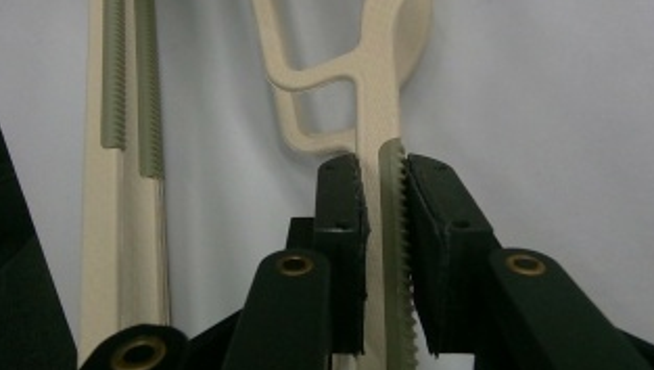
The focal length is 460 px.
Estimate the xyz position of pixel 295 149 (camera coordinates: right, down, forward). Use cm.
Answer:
(-1.1, -1.3, 16.1)

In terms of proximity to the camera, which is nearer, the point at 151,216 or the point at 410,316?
the point at 410,316

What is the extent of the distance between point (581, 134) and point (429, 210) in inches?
4.45

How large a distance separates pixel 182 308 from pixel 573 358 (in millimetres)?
121

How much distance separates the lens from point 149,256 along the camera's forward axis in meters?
0.139

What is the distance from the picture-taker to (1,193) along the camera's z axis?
253mm

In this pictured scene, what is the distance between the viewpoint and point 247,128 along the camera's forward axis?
0.170 metres

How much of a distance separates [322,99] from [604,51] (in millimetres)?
112

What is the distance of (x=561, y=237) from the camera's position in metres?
0.148

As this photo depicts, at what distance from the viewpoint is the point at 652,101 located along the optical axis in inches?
6.41

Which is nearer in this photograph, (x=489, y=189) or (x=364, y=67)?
(x=364, y=67)

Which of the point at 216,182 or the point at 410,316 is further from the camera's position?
the point at 216,182

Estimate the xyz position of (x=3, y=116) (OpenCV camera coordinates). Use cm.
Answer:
(-12.6, -2.7, 18.0)

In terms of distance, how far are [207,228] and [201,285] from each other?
19 millimetres

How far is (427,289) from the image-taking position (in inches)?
3.11

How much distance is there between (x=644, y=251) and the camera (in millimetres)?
144

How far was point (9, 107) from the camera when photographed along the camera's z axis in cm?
18.1
